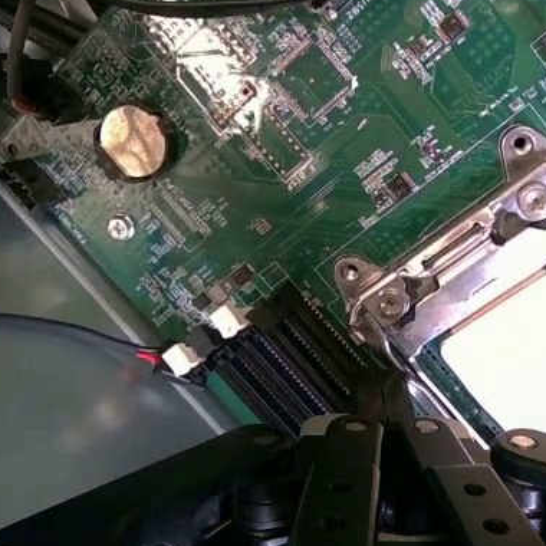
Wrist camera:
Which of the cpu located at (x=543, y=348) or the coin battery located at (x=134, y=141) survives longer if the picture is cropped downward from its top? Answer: The cpu
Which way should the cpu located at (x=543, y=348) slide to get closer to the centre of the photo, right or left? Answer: Left
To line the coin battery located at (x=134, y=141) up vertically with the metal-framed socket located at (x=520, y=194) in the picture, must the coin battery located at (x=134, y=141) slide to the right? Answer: Yes
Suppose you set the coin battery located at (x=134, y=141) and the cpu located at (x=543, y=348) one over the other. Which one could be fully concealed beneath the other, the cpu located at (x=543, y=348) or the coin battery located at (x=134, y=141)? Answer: The coin battery
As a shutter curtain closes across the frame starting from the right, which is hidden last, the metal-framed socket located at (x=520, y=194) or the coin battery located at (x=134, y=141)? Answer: The coin battery
